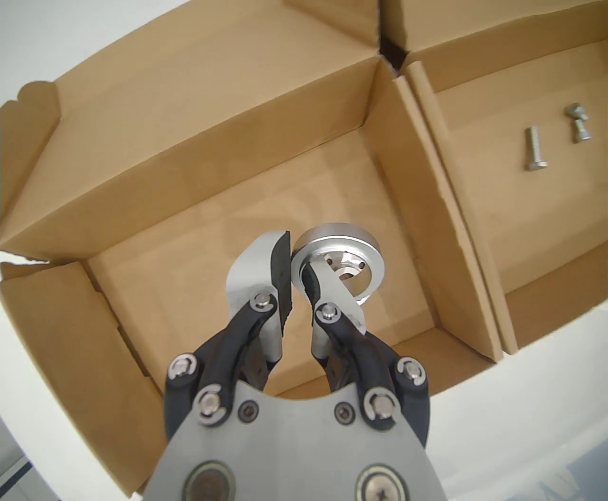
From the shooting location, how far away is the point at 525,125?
196 mm

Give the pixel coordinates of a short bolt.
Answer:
(578, 122)

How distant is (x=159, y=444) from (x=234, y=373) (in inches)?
8.94

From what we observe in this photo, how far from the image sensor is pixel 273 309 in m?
0.080

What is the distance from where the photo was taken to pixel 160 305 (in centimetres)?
21.6

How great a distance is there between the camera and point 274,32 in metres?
0.176

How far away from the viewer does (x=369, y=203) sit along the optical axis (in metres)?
0.204

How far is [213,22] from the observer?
9.19 inches

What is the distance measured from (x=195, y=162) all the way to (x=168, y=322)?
15.4cm

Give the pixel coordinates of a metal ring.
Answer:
(337, 246)

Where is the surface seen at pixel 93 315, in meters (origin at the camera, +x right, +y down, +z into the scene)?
(-0.185, 0.057, 0.198)

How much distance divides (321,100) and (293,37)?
0.200 feet

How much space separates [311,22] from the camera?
0.168 metres

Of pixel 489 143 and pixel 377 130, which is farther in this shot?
pixel 489 143

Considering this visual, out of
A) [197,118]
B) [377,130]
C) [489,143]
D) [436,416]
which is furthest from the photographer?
[436,416]

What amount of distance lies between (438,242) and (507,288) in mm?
118

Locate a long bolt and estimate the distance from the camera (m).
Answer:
[535, 148], 0.191 m

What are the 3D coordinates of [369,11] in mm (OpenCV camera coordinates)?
(45, -147, 127)

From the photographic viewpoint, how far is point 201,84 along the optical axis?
0.166 m
